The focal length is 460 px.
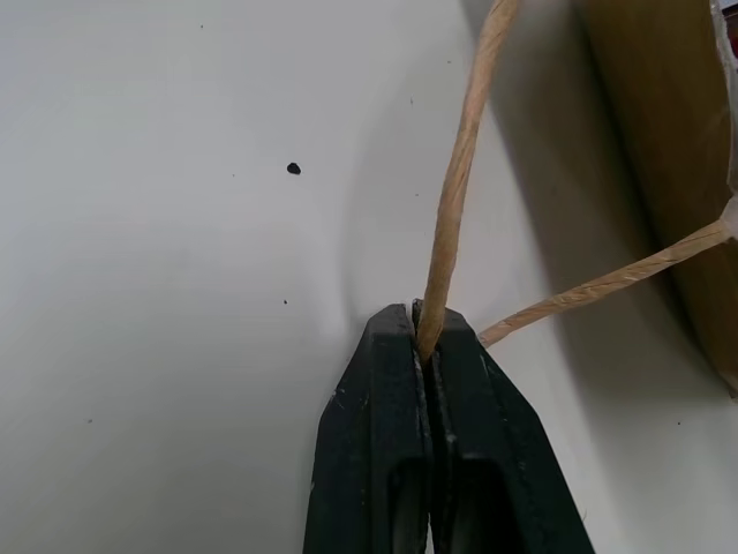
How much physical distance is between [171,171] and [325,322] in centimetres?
4.5

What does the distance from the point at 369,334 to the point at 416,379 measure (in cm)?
1.2

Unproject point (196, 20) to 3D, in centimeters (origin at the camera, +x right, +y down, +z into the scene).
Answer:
(-3.8, -5.8, 10.3)

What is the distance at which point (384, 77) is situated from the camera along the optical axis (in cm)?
12.3

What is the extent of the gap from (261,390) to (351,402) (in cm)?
2.9

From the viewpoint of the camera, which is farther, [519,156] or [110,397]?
[519,156]

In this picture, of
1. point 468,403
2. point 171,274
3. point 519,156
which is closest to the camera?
point 468,403

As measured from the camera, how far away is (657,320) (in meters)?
0.145

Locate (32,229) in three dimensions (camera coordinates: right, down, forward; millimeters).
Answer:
(-58, -8, 79)

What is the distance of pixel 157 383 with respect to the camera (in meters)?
0.083

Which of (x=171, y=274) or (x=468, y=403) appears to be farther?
(x=171, y=274)

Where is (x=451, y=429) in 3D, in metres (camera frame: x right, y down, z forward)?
(0.012, 0.021, 0.062)

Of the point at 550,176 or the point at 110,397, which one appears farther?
the point at 550,176

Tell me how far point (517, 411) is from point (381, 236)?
56 mm

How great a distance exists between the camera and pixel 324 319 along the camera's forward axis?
9.9 cm

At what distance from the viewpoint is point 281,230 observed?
0.100 m

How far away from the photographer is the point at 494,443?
0.199 ft

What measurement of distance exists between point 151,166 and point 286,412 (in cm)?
5.6

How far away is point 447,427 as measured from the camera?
0.062m

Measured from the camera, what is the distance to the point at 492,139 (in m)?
0.138

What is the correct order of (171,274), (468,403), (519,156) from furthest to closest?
(519,156) > (171,274) > (468,403)

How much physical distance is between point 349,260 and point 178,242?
0.037m

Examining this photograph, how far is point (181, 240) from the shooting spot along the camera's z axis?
0.090 meters
